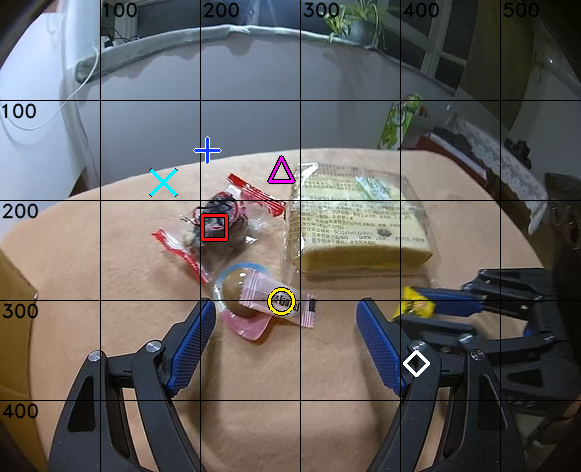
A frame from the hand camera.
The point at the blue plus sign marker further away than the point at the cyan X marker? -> Yes
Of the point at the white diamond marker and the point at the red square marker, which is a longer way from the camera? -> The point at the red square marker
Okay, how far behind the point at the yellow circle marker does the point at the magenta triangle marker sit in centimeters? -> 11.0cm
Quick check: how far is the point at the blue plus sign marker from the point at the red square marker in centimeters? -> 57.4cm
